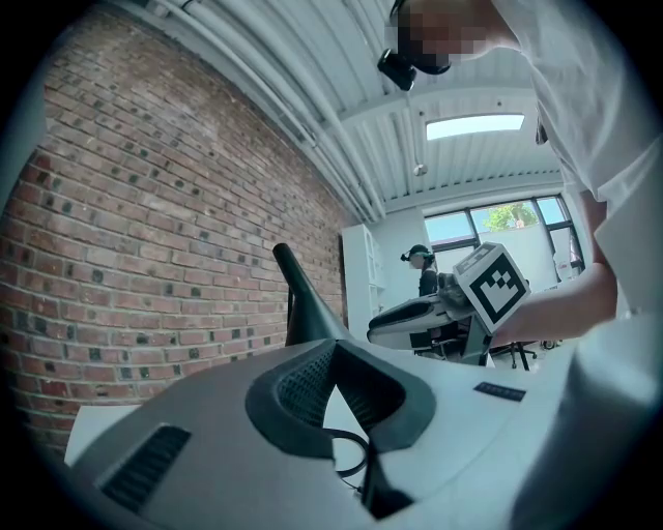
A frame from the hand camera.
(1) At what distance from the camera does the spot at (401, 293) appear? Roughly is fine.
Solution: Looking through the camera, the spot at (401, 293) is about 241cm away.
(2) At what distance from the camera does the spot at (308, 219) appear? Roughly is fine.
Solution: Looking through the camera, the spot at (308, 219) is about 129cm away.
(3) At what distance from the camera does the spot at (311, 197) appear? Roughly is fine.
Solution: Looking through the camera, the spot at (311, 197) is about 139cm away.
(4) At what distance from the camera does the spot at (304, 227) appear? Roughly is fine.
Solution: Looking through the camera, the spot at (304, 227) is about 122cm away.
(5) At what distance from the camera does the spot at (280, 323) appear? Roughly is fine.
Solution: Looking through the camera, the spot at (280, 323) is about 84cm away.
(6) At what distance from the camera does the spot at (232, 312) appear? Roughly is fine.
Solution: Looking through the camera, the spot at (232, 312) is about 61cm away.
